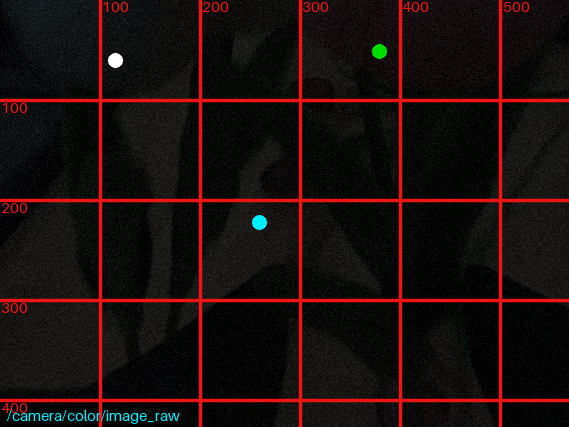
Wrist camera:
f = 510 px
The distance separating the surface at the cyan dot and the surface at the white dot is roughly 13.8 in.
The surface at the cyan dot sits 17.4 in from the camera.
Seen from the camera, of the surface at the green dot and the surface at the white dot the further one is the surface at the white dot.
